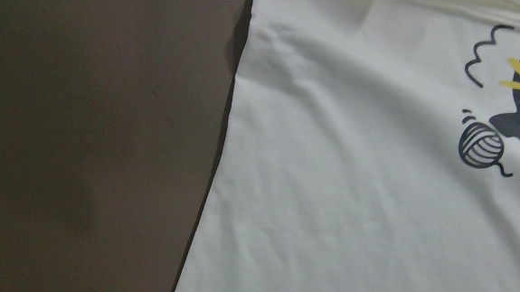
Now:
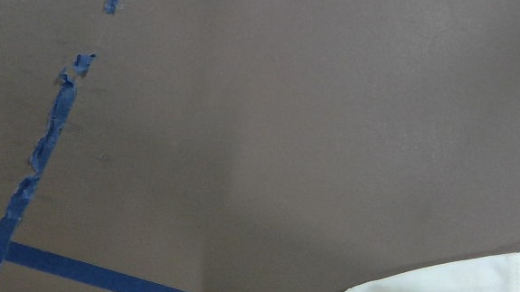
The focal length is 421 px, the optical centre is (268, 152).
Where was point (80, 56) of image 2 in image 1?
out of view
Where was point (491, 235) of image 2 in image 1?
out of view
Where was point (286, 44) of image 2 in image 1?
out of view
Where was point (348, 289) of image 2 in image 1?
out of view
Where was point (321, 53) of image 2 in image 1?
out of view
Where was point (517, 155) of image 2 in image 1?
out of view
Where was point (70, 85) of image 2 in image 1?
out of view
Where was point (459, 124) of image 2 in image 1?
out of view
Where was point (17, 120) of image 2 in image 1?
out of view
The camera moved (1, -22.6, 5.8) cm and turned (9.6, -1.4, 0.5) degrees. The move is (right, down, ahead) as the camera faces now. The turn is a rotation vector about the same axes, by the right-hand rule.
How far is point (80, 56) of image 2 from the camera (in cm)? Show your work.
Same point in image 1: out of view, so can't triangulate
Depth ≈ 24.2 cm
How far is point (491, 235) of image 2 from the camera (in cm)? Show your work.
Same point in image 1: out of view, so can't triangulate
Depth ≈ 26.5 cm
